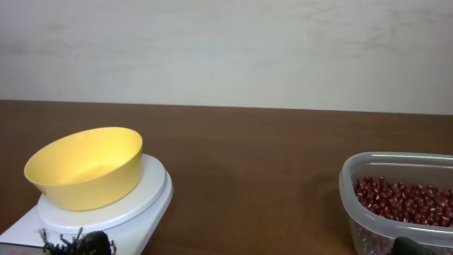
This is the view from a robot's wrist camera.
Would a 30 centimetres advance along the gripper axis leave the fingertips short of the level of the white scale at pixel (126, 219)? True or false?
false
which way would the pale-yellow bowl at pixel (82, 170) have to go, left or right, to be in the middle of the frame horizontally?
right
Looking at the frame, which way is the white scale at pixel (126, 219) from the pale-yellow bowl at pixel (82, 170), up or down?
down
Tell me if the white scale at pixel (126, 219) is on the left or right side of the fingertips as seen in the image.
left
